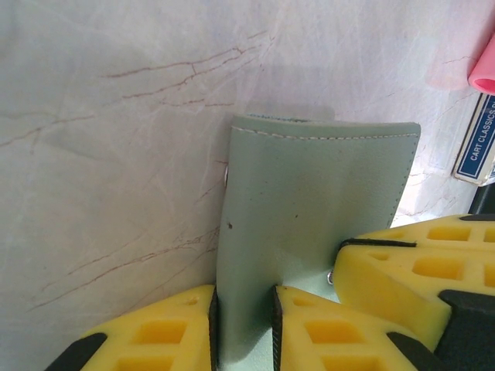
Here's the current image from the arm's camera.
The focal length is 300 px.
(1) Quick one: is the card holder at pixel 309,202 leftward of the tool tip? Answer in JSON.
Solution: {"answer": false}
(2) Homework: in the wrist camera image, how far above or below the gripper axis is the card holder at pixel 309,202 (cm)? Answer in JSON. Count down as positive.
Solution: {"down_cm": -3.3}
